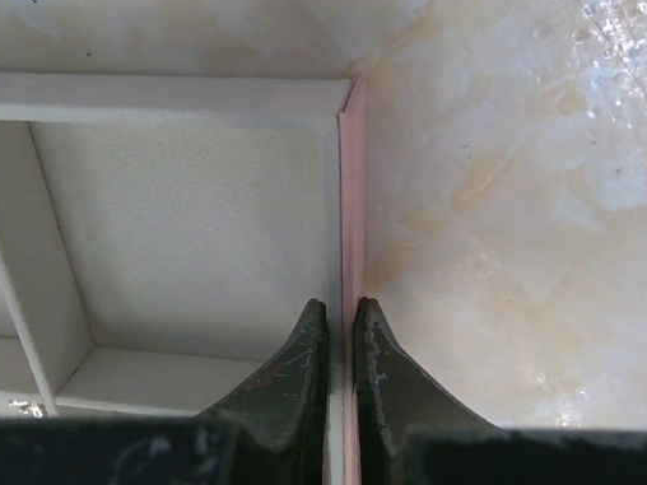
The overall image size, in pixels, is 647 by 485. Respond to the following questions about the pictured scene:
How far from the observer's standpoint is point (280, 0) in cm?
12.4

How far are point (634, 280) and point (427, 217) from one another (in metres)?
0.06

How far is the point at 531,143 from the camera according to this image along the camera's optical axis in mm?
128

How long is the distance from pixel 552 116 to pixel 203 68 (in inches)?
3.32

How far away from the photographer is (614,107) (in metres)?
0.12

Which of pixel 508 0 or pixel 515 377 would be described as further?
pixel 515 377

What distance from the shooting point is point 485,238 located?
143 millimetres

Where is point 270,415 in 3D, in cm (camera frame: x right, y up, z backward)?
(-0.7, -2.3, -7.5)

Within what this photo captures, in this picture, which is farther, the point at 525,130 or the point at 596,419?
the point at 596,419

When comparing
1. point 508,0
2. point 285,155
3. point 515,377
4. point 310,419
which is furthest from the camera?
point 515,377

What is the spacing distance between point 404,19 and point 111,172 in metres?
0.09

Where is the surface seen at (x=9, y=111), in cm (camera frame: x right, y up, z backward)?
(-6.7, 2.8, -12.2)

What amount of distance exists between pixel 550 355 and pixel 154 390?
0.12m

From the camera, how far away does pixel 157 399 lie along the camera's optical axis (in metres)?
0.16

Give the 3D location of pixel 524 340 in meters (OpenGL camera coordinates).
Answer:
(0.058, -0.028, -0.156)

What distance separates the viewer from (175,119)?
0.11m

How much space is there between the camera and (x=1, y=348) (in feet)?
0.59

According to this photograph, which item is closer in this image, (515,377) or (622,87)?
(622,87)

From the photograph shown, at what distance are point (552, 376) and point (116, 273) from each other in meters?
0.13

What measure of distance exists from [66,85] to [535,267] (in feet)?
0.41

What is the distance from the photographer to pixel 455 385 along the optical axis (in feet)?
0.56

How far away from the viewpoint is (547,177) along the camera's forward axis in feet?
0.43

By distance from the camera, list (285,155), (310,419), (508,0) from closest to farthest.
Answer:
(310,419), (508,0), (285,155)
